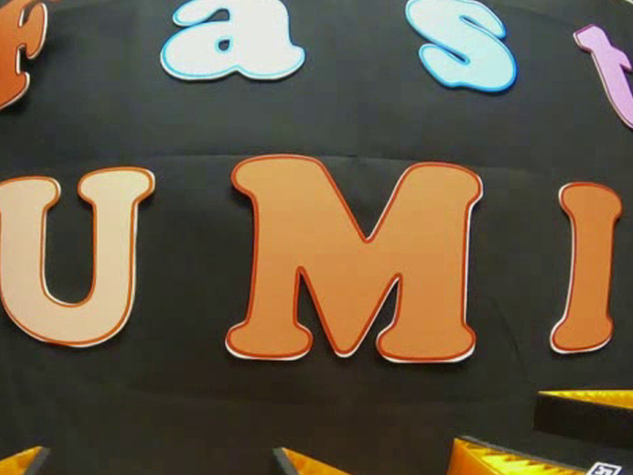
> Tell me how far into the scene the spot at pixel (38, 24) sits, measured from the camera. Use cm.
68.1 centimetres.
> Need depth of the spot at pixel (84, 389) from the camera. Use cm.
Looks like 56.1 centimetres.
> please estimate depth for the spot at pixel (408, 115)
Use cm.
I'd say 69.8 centimetres.
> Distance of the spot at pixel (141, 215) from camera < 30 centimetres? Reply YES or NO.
NO.
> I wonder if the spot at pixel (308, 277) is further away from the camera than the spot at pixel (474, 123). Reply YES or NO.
NO.
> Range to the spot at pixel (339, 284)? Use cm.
I'd say 62.4 centimetres.
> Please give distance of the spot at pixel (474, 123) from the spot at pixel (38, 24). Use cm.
About 88.9 centimetres apart.
